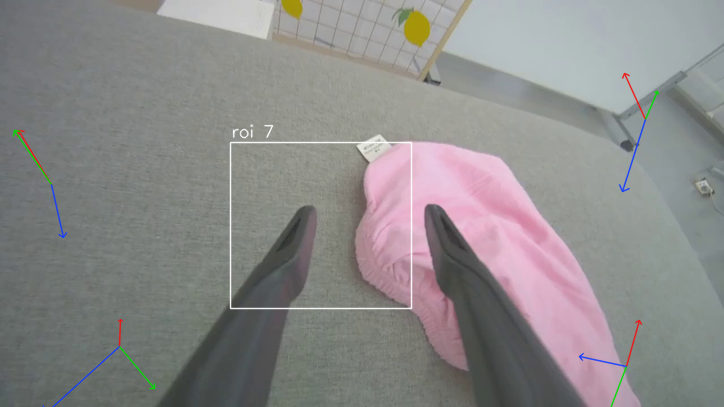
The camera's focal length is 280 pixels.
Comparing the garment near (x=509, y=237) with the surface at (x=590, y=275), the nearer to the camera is the garment near (x=509, y=237).
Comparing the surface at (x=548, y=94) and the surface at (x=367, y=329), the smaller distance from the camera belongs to the surface at (x=367, y=329).
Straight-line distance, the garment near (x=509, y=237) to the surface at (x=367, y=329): 4.8 inches.
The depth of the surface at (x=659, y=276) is 12.6 inches.
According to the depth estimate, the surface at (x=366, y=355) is 6.6 inches from the camera.
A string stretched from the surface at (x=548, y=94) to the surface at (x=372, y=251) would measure 59.1 inches.
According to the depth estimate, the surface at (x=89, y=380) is 4.8 inches from the camera.
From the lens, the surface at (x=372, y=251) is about 6.8 inches away.
